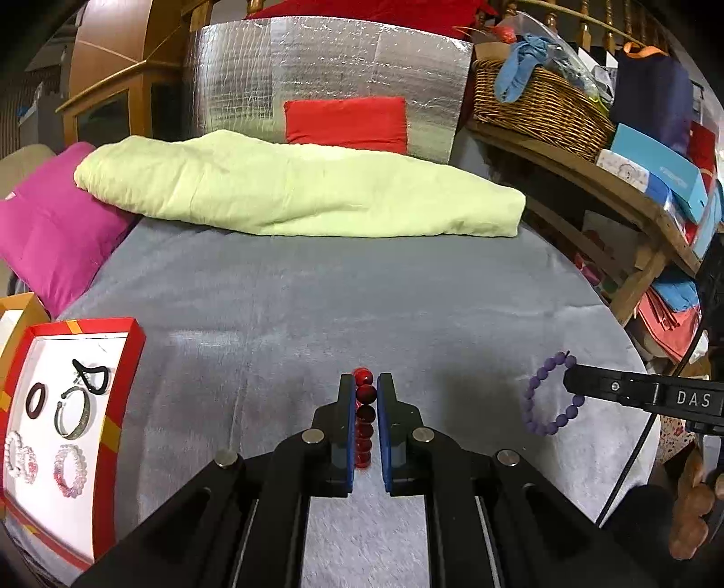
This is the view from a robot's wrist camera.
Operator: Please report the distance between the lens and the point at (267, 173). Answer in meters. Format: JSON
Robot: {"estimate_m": 0.391}
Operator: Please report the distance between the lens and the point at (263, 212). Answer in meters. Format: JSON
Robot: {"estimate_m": 0.392}
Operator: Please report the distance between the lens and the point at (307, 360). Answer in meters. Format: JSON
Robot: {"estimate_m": 0.256}
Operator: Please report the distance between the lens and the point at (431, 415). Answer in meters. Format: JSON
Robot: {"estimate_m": 0.223}
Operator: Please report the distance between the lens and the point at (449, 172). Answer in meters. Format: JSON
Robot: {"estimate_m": 0.496}
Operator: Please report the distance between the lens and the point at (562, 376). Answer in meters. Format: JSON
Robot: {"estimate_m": 0.264}
